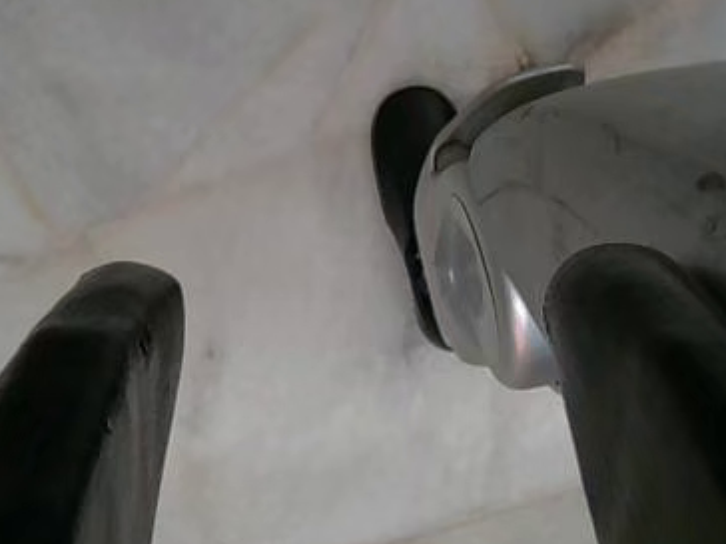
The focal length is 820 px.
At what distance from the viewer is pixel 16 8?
0.569m

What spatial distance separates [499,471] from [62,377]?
0.611 m

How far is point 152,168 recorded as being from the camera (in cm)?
59.7

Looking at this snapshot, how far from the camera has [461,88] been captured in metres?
0.580

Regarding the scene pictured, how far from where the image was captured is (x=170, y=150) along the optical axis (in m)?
0.593

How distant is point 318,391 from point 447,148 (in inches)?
11.28

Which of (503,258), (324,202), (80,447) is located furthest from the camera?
(324,202)

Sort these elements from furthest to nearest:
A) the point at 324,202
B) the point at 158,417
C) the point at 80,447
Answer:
1. the point at 324,202
2. the point at 158,417
3. the point at 80,447

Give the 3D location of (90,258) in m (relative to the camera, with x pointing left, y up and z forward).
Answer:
(0.213, 0.011, 0.615)

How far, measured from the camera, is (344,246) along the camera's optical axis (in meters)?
0.609

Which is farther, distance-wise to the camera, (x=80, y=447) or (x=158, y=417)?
(x=158, y=417)

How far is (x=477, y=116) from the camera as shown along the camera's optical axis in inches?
16.29

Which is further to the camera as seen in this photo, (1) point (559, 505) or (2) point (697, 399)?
(1) point (559, 505)

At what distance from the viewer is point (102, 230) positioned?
0.609m

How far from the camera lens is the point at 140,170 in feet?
1.960

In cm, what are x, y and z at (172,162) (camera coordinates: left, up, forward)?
(14.4, 8.3, 59.6)

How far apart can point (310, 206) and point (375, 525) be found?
0.874 feet

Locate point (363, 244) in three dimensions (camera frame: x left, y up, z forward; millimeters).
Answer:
(0, 22, 609)

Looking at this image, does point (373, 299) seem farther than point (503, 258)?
Yes

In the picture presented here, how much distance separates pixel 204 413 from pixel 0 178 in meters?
0.243

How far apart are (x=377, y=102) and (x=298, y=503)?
32.7cm

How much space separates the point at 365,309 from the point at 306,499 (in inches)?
6.59

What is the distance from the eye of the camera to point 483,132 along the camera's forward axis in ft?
1.183
